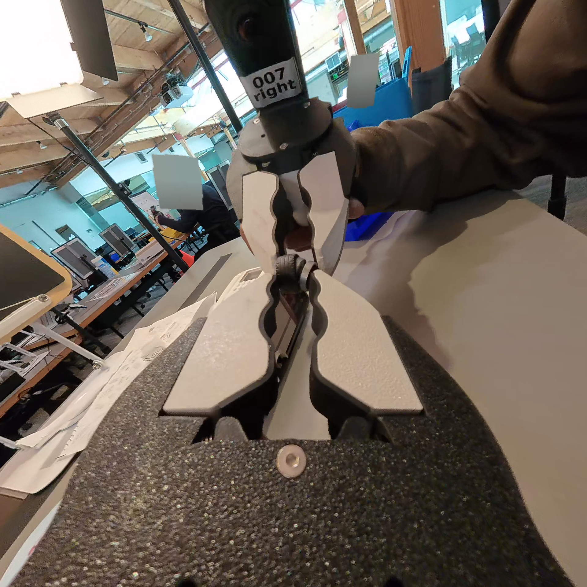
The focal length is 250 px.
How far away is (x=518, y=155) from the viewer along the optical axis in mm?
280

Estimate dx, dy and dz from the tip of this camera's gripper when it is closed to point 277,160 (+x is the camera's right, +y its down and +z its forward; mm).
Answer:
(-12, -88, 37)

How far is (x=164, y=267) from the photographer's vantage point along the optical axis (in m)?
2.105

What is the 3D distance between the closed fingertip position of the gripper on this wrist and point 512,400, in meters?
0.158

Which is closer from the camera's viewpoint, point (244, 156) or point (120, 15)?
point (244, 156)

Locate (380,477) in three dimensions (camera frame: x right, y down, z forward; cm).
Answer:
(1.7, 3.5, 4.7)

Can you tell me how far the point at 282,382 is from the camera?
25.2cm

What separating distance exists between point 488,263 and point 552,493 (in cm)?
19.3

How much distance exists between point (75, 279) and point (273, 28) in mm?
2773

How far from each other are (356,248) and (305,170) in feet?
0.792

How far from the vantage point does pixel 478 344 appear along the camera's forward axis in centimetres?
19.1

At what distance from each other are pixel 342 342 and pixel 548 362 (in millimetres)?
173

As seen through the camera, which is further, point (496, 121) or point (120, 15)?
point (120, 15)

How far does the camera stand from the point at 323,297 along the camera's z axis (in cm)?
10.5

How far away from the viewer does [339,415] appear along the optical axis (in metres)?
0.070

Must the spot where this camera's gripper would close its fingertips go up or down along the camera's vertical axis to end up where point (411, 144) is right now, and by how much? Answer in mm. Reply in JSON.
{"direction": "up", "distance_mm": 153}

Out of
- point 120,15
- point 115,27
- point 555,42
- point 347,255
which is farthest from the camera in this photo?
point 115,27

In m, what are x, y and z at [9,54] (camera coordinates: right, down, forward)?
(-0.554, -0.466, 0.481)

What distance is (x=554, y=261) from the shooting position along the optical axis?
0.215 m

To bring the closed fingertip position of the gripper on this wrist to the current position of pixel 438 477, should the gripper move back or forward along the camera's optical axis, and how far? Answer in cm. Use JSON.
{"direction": "back", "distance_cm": 9.7}

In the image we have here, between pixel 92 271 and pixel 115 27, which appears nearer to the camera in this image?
pixel 92 271

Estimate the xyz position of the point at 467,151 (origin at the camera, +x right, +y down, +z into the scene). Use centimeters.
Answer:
(19.9, -16.2, 28.1)

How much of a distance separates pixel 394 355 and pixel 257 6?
0.185m

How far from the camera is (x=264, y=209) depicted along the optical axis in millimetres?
165

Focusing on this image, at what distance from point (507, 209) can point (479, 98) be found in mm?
127

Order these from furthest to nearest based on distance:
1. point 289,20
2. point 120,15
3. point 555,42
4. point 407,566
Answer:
point 120,15 → point 555,42 → point 289,20 → point 407,566

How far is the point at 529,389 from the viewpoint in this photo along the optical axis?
0.155 meters
